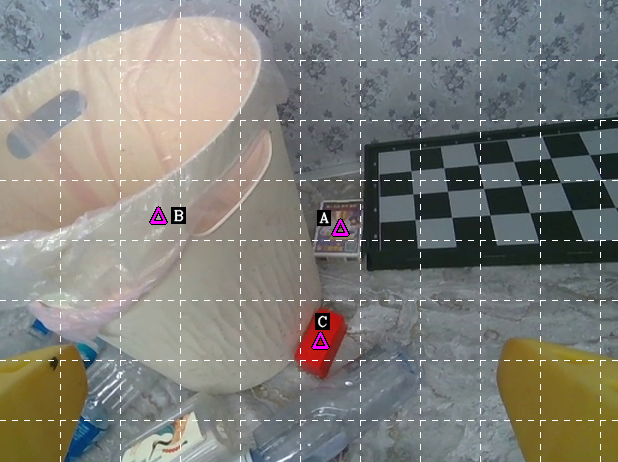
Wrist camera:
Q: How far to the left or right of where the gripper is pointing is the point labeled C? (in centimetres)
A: Right: 3.4cm.
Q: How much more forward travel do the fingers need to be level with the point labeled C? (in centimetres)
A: 25.8cm.
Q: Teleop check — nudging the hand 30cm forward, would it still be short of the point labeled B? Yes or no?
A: No.
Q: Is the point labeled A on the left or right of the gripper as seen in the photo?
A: Right.
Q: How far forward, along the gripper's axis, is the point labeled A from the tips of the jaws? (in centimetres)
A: 39.9cm.
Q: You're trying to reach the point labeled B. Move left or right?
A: Left.
